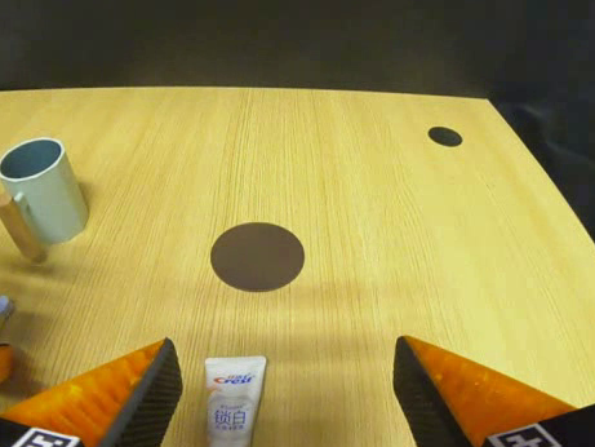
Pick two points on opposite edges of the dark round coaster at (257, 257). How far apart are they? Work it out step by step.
Physical size ~ 8.5 cm
Edges: (211, 257), (303, 257)
Apparent size = 303 - 211 = 92 px
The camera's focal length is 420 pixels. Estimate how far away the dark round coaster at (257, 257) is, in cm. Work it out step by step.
Distance = focal length * physical size / apparent size = 420 * 8.5 / 92 = 38.8 cm
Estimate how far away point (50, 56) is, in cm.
60.9
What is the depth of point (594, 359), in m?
0.25
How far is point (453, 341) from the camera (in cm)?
28.8
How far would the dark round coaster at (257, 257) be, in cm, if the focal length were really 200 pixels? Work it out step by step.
Distance = focal length * physical size / apparent size = 200 * 8.5 / 92 = 18.5 cm
